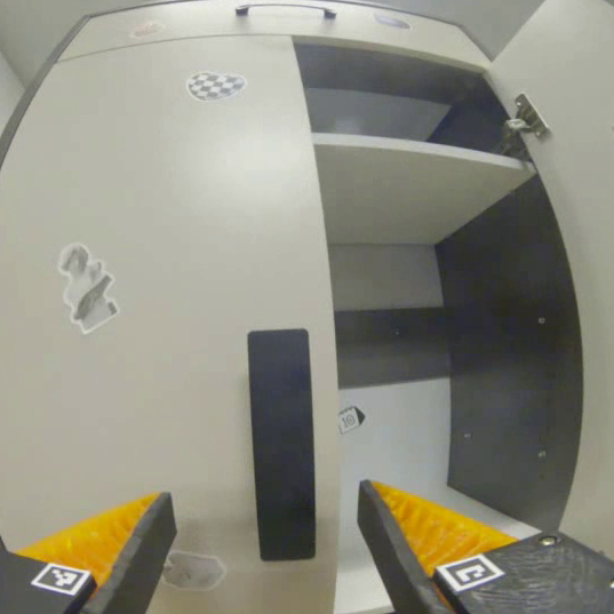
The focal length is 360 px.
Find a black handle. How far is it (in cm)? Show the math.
Location: (280, 383)
Endpoints: (253, 446), (314, 443)
Apparent span = sqrt((314 - 253)^2 + (446 - 443)^2) = 61 px
Actual span: about 2.9 cm
Distance = focal length * actual span / apparent span = 360 * 2.9 / 61 = 17.1 cm
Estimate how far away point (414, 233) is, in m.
0.51
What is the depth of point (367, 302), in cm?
54.9
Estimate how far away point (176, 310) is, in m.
0.22
